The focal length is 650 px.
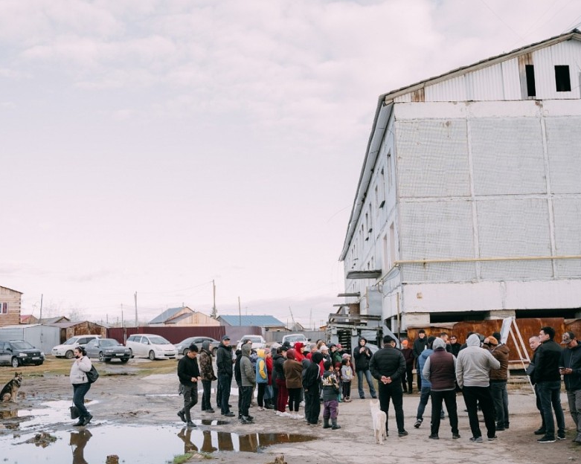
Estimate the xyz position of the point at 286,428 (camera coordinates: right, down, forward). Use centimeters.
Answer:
(-8, 400, 1316)

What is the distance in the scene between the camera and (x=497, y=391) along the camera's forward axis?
469 inches

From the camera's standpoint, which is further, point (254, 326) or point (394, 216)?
point (254, 326)

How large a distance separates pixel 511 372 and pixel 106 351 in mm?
23195

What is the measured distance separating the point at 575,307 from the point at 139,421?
16.3 m

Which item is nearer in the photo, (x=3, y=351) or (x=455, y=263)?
(x=455, y=263)

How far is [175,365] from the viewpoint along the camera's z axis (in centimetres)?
3416

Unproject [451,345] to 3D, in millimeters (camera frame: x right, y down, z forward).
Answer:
(4078, 2880, 16467)

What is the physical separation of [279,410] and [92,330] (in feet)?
149

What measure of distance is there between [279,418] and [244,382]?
1228 mm

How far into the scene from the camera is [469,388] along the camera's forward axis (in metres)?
11.0

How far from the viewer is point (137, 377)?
91.5 ft

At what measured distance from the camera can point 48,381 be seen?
25.7 m

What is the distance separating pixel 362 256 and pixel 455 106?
1984 centimetres

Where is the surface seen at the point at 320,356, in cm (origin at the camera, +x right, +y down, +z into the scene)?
(63, 264, 1373)

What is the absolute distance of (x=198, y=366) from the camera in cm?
1578

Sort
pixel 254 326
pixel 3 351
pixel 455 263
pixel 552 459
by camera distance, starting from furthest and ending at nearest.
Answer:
pixel 254 326 → pixel 3 351 → pixel 455 263 → pixel 552 459

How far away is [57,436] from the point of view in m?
12.5

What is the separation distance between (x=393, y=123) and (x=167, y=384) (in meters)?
13.1

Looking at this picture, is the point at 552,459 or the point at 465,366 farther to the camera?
the point at 465,366

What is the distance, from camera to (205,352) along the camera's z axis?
1631cm

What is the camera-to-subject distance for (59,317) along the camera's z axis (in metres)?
72.7

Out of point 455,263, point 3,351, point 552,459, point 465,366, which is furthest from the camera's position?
point 3,351
